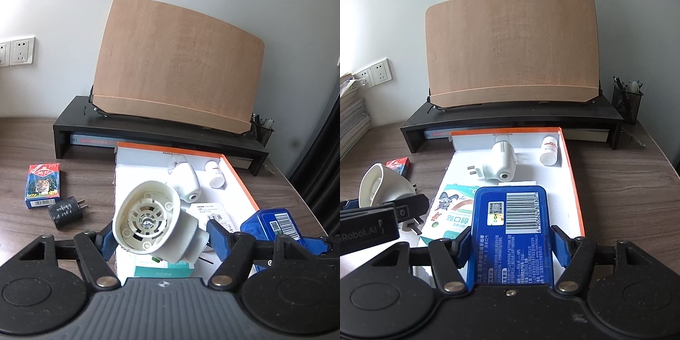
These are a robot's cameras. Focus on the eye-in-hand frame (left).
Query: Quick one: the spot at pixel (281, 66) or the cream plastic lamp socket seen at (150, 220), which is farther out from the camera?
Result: The spot at pixel (281, 66) is further away.
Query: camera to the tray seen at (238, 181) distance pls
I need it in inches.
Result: Close to 14.2 in.
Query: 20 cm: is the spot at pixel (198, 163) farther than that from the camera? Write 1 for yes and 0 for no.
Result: 1
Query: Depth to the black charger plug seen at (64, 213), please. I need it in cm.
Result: 23.5 cm, roughly.
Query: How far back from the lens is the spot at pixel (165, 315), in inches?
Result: I'd say 1.7 in.
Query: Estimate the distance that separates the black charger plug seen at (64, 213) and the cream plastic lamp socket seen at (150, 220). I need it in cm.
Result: Around 17.3 cm.
